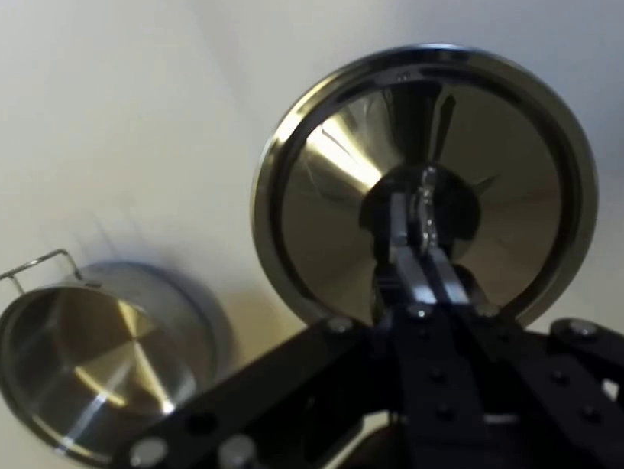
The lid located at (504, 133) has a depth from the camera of 6.7 in.
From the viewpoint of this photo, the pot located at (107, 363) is 11.2 in away.
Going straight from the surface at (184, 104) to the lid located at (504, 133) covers 5.1 in.
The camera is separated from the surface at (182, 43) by 8.7 in.
